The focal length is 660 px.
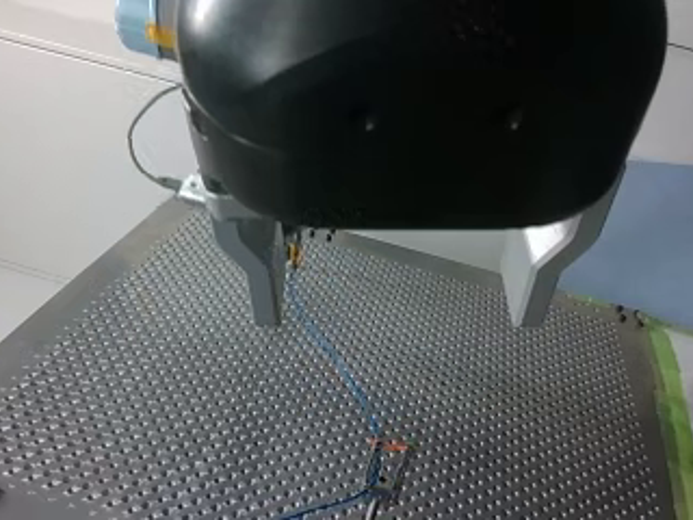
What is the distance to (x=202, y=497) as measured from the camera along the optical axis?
0.63 m

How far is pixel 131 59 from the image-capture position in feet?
5.24

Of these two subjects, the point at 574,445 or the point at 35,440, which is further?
the point at 574,445

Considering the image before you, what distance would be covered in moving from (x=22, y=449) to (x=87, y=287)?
28.5 cm

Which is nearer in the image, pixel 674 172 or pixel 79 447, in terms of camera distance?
pixel 79 447

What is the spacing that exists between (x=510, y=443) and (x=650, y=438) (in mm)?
199

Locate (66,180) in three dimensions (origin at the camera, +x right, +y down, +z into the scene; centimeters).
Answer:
(-76.3, -21.5, 180.6)

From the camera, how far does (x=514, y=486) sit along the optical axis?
714 millimetres

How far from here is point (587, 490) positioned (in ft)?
2.39

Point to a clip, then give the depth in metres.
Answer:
(386, 460), 0.692 metres

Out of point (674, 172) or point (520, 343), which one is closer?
point (520, 343)

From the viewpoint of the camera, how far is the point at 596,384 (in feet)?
2.96

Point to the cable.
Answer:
[332, 352]

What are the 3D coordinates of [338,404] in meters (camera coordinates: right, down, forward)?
(-0.009, 0.171, 0.773)

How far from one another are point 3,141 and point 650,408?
1.69 metres

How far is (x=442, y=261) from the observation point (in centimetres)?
112.5

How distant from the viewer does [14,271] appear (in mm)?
2001

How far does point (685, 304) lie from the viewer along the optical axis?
3.877ft

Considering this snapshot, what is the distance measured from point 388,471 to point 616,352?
47.8 cm
